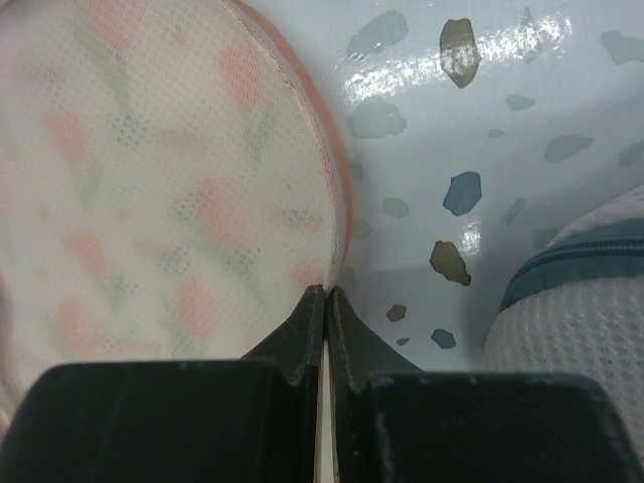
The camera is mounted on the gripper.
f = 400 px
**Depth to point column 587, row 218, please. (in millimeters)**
about 93 mm

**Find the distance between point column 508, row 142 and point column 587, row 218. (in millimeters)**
about 46 mm

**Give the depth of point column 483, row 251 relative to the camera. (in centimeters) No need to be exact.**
about 14 cm

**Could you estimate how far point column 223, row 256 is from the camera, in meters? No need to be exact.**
about 0.16 m

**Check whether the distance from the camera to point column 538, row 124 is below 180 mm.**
yes

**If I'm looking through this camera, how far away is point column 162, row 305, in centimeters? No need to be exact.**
about 17 cm

